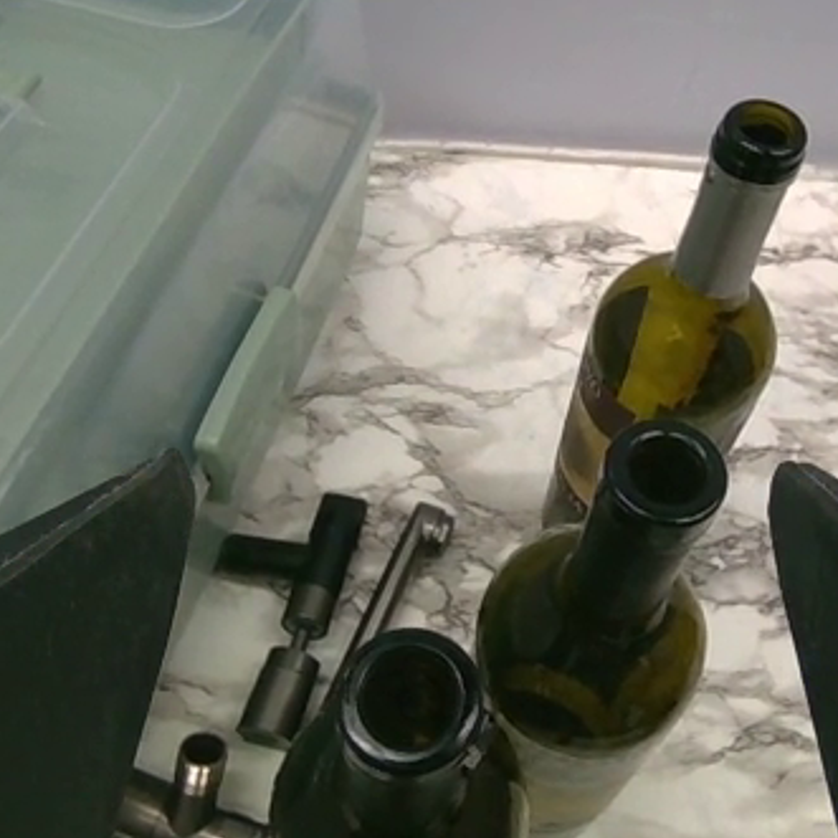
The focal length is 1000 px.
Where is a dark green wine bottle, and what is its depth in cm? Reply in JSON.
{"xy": [401, 803], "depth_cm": 21.1}
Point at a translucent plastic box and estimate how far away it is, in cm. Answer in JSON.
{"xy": [36, 206], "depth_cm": 36.5}
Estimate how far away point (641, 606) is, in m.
0.266
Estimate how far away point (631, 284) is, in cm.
38.3
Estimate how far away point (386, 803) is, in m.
0.212
